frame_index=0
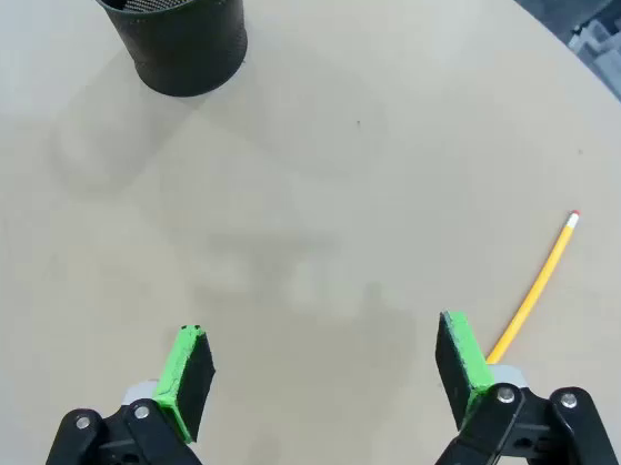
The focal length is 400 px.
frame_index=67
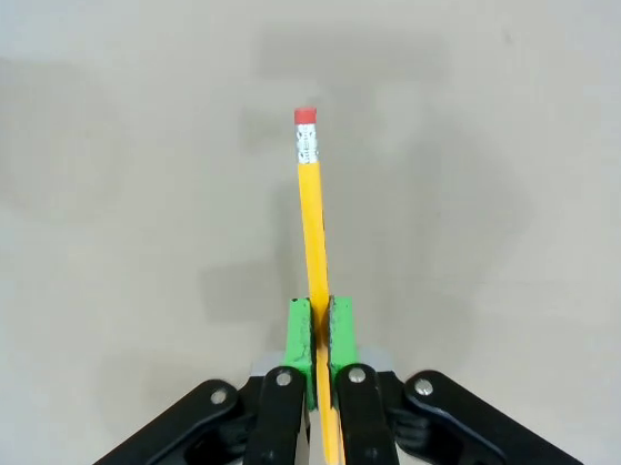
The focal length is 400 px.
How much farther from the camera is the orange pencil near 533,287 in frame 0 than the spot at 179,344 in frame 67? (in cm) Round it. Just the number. 7
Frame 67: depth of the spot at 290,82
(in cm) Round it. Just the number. 15
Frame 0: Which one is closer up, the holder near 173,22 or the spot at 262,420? holder near 173,22
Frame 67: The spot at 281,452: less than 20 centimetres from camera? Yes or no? Yes
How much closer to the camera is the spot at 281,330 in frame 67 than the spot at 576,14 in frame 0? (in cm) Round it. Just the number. 63
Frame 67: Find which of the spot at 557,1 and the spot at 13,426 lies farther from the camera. spot at 13,426
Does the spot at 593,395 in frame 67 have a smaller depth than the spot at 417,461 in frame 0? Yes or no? Yes
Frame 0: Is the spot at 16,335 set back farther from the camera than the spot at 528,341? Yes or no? No
